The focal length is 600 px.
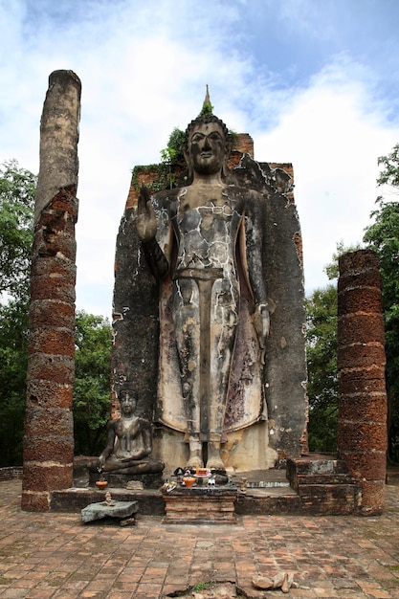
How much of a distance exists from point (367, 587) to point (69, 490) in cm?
369

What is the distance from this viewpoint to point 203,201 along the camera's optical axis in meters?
8.49

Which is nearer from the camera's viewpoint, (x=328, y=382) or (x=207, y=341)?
(x=207, y=341)

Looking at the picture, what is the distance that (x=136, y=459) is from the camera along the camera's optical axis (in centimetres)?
714

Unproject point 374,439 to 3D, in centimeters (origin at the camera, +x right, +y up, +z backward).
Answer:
(198, -158, -677)

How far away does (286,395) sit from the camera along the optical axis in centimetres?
865

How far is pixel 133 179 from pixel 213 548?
251 inches

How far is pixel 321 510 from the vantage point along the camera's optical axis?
21.2 ft

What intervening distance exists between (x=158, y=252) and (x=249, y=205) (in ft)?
4.98

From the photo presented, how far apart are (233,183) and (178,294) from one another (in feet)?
8.16

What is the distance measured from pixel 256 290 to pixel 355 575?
185 inches

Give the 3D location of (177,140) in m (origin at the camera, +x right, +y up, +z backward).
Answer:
(-0.36, 2.62, -9.88)

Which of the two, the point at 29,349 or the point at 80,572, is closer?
the point at 80,572

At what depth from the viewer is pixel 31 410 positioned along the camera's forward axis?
690 cm

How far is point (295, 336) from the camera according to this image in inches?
349

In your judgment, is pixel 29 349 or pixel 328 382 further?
pixel 328 382

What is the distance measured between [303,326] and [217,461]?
2.54m

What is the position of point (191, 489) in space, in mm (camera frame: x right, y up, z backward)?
(-78, -1941, -6125)

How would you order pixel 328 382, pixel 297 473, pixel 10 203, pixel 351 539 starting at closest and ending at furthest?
1. pixel 351 539
2. pixel 297 473
3. pixel 10 203
4. pixel 328 382

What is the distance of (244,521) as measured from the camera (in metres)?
6.07

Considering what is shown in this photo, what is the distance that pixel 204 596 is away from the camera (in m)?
3.80

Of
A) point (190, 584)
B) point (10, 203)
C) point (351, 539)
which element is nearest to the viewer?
point (190, 584)

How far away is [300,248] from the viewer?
927cm
